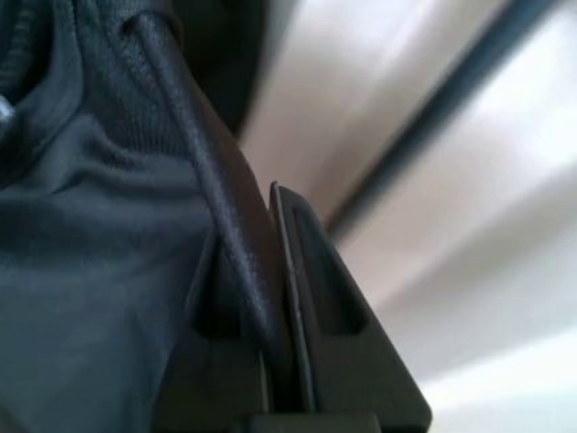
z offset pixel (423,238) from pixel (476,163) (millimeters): 86
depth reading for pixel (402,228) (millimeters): 540
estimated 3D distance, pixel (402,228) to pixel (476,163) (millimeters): 121
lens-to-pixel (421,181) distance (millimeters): 485
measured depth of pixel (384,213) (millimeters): 537
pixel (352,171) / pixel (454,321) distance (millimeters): 241
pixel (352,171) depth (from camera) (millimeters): 565
